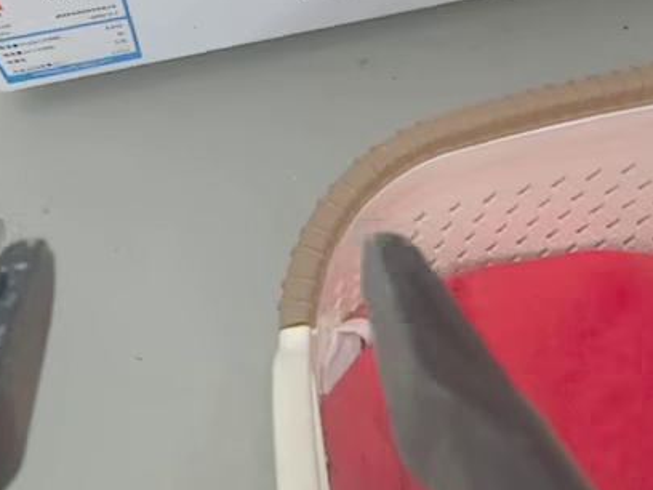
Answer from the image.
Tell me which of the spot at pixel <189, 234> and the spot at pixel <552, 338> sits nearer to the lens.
spot at pixel <552, 338>
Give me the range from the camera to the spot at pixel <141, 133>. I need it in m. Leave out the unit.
0.411
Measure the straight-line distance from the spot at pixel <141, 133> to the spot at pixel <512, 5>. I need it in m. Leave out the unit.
0.210
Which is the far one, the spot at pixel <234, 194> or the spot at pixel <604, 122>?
spot at pixel <234, 194>
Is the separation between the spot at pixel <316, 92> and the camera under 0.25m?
No
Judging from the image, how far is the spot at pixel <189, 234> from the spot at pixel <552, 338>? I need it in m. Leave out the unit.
0.177
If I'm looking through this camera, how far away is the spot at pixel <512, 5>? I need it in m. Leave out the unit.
0.429
